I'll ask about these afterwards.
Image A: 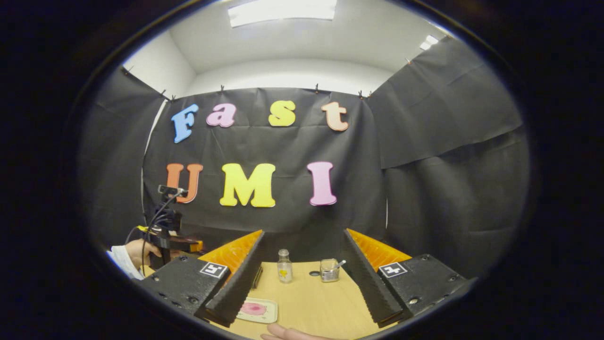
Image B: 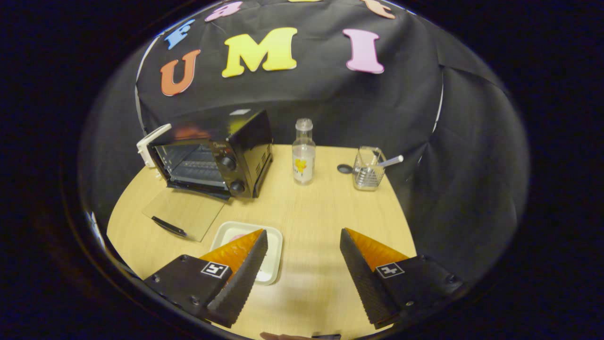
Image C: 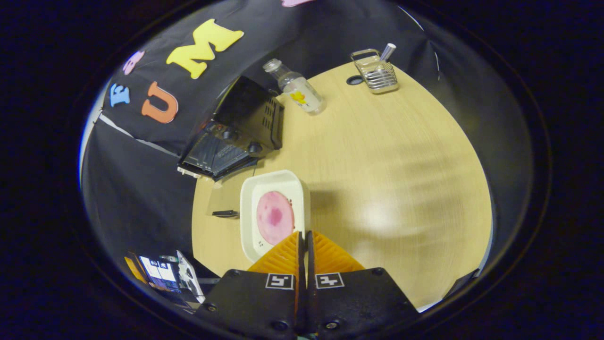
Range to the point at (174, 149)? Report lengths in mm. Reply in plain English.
It's roughly 684mm from the lens.
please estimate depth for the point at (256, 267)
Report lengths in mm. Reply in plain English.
Approximately 80mm.
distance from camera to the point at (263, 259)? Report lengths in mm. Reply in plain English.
About 89mm.
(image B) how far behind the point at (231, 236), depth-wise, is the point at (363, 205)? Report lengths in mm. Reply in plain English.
The point at (363, 205) is farther by 103mm.
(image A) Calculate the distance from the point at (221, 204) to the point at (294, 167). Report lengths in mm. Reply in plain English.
Just about 570mm.
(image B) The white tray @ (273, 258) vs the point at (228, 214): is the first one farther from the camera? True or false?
false
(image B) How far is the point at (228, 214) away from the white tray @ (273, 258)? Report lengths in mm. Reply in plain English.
About 173mm apart.
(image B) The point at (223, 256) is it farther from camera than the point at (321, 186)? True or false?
false
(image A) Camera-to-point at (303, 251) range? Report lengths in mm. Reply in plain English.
875mm.
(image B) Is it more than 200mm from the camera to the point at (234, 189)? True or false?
true
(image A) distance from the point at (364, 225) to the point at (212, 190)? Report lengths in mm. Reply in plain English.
Close to 1085mm.
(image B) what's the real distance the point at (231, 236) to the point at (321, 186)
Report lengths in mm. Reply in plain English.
~296mm
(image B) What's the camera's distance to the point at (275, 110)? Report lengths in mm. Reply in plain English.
The point at (275, 110) sits about 613mm away.
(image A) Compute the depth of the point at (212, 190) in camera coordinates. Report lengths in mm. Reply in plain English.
It's about 871mm away.
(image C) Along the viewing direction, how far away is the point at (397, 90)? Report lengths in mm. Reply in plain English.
I'd estimate 213mm.
